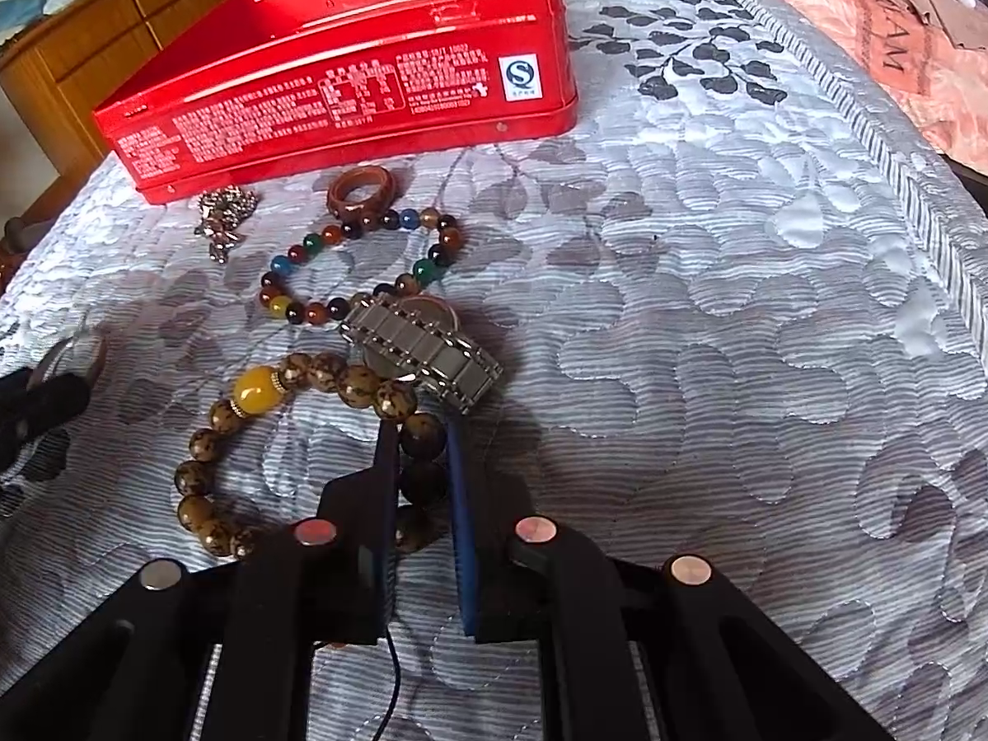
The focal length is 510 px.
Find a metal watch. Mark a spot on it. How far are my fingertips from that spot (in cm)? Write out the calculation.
Where the fingertips would meet: at (426, 444), depth ≈ 12.9 cm
Metal watch: at (437, 358), depth ≈ 13.0 cm
Ahead = object depth − fingertip depth = 13.0 − 12.9 = 0.1 cm
Right of the fingertips ≈ 0.3 cm
Down from the fingertips ≈ -2.2 cm
Straight-line distance = √(ahead² + right² + down²) = √(0.1² + 0.3² + (-2.2)²) = 2.2 cm
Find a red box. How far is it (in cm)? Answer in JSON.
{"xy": [423, 42], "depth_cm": 18.0}
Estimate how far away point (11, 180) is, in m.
1.39
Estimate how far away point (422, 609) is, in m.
0.10
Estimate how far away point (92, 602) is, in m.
0.12
